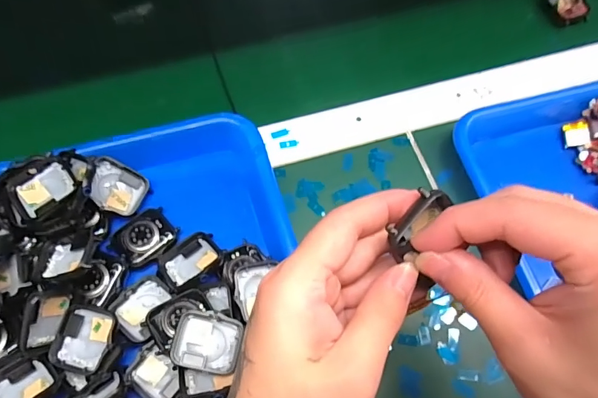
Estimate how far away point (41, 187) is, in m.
0.295
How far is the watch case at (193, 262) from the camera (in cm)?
32.0
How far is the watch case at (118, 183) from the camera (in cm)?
33.0
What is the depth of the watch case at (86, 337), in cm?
28.9
